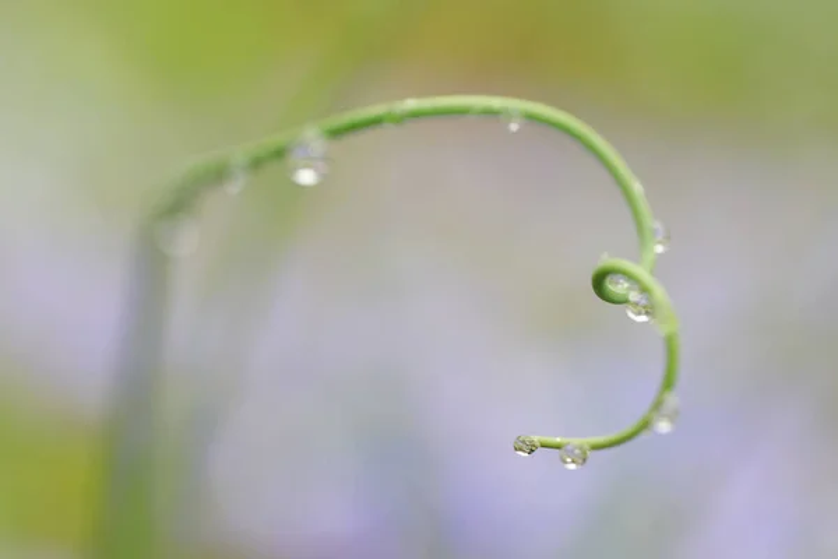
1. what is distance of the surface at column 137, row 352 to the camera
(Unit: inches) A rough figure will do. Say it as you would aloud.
Three inches.
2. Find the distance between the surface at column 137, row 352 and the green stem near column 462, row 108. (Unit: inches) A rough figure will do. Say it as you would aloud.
One inch.
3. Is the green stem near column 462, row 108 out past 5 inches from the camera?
No.
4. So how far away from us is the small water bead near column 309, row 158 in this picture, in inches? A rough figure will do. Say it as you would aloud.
Three inches.
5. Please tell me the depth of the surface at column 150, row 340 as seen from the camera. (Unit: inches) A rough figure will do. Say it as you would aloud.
Three inches.
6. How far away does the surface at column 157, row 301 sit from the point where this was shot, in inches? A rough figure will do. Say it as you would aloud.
Three inches.
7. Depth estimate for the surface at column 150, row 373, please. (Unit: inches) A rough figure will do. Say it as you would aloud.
Three inches.
